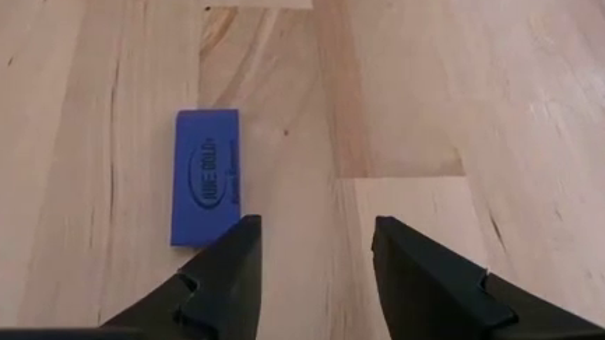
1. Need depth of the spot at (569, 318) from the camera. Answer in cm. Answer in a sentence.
Along the camera's viewing axis, the spot at (569, 318) is 6.4cm out.
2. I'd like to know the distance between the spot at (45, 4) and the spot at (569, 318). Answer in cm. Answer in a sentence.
Taking depth into account, the spot at (45, 4) and the spot at (569, 318) are 19.4cm apart.
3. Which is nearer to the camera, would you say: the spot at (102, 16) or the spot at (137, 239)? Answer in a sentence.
Of the spot at (137, 239) and the spot at (102, 16), the one nearer the lens is the spot at (137, 239).
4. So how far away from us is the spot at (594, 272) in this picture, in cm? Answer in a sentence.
From the viewpoint of this photo, the spot at (594, 272) is 15.1cm away.
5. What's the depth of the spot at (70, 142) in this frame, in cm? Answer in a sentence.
The range from the camera to the spot at (70, 142) is 14.6cm.
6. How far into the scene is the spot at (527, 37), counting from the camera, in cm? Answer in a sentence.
The range from the camera to the spot at (527, 37) is 19.8cm.
